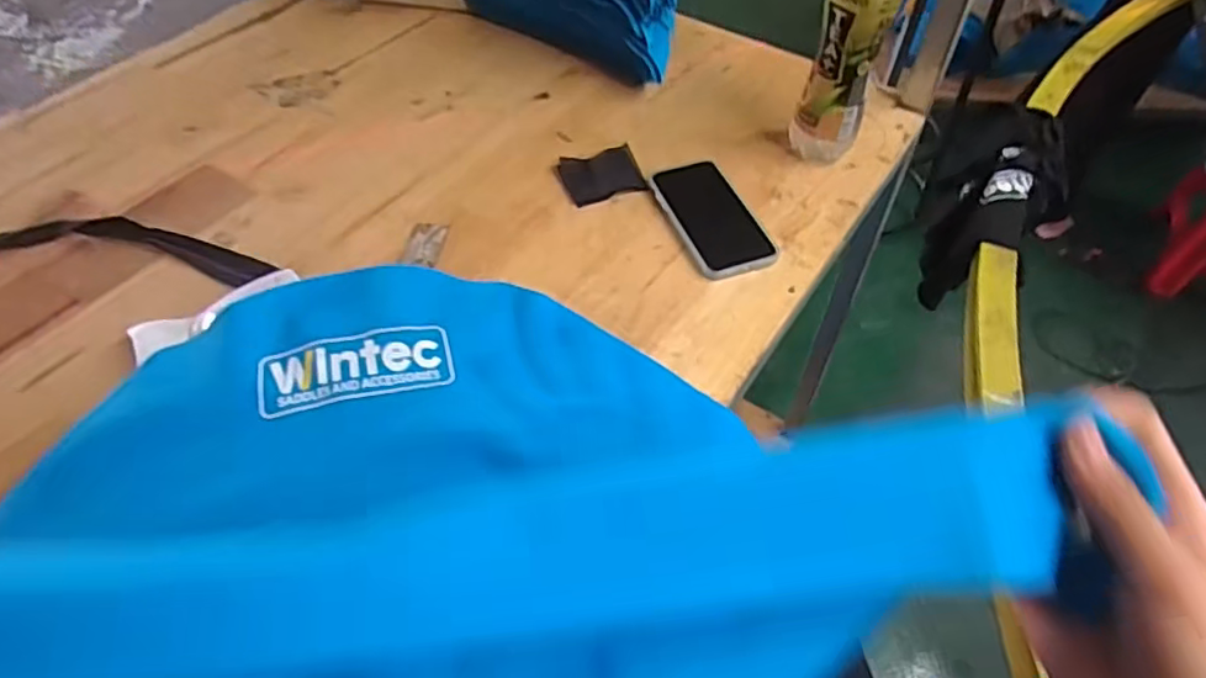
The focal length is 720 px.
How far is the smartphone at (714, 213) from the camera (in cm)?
67.1
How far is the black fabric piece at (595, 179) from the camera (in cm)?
71.4
